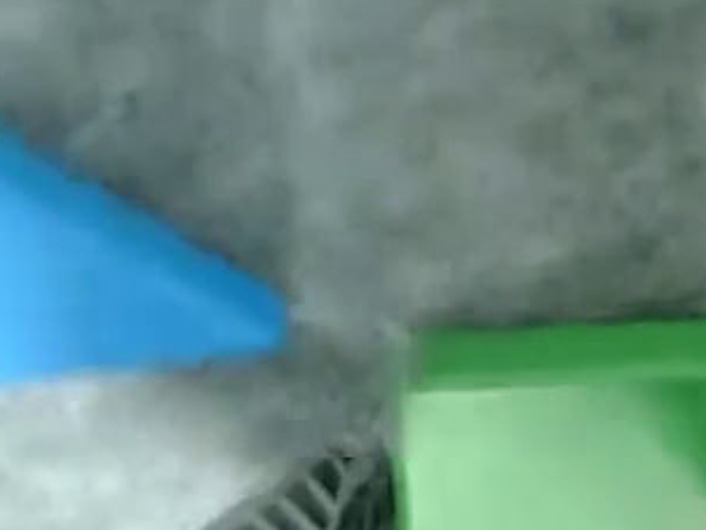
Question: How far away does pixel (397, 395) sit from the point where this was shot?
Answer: roughly 110 millimeters

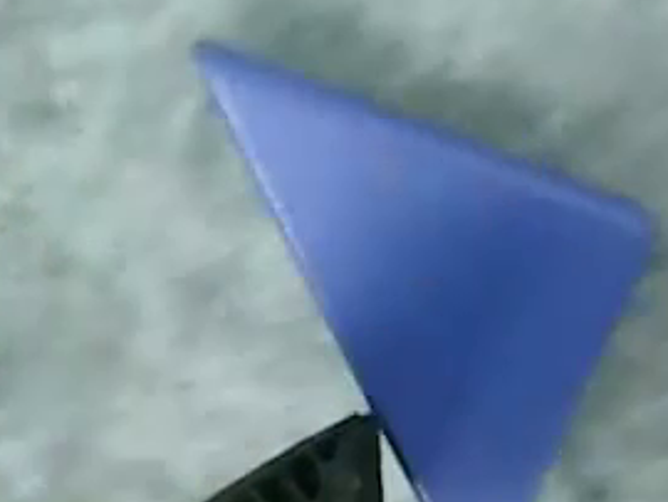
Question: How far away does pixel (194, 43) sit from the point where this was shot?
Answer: roughly 131 millimeters

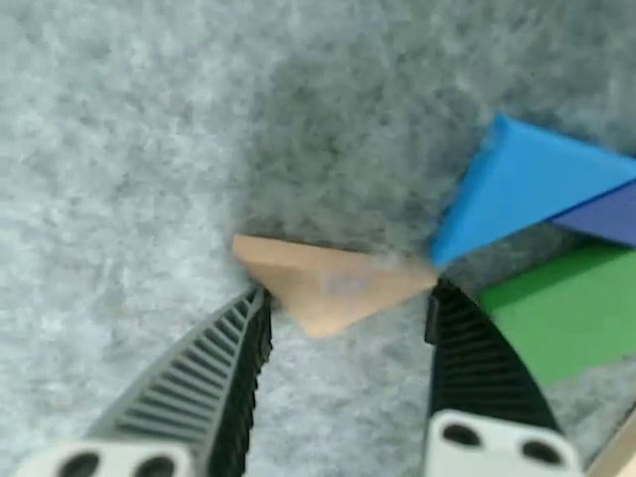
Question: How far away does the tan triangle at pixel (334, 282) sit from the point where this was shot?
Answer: roughly 110 millimeters

